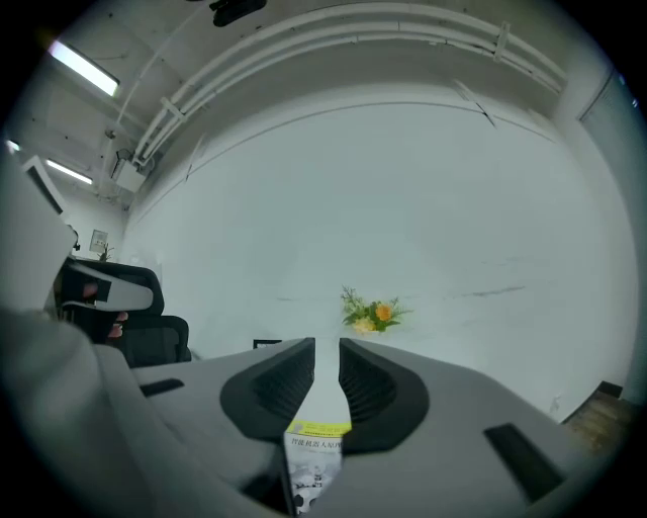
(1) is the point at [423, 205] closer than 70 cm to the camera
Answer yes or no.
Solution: yes
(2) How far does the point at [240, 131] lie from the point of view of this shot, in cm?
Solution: approximately 99.4 cm
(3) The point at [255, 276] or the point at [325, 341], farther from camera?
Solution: the point at [255, 276]
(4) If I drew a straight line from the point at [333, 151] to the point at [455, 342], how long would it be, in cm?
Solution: approximately 95.0 cm
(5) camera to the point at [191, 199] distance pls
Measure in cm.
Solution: approximately 97.6 cm
